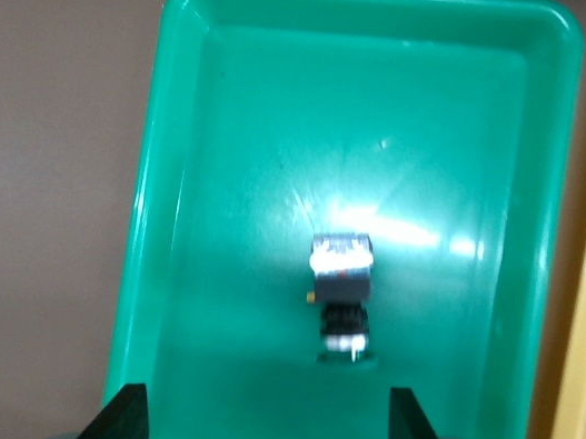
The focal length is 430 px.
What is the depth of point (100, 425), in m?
0.122
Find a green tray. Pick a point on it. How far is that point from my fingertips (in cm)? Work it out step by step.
Where the fingertips would meet: at (272, 399), depth ~ 16.4 cm
Green tray: at (400, 116), depth ~ 27.5 cm
Ahead = object depth - fingertip depth = 27.5 - 16.4 = 11.1 cm
Right of the fingertips ~ 7.5 cm
Down from the fingertips ~ -14.1 cm
Straight-line distance = sqrt(ahead**2 + right**2 + down**2) = sqrt(11.1**2 + 7.5**2 + (-14.1)**2) = 19.4 cm
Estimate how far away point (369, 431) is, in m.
0.272
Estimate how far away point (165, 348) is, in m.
0.289
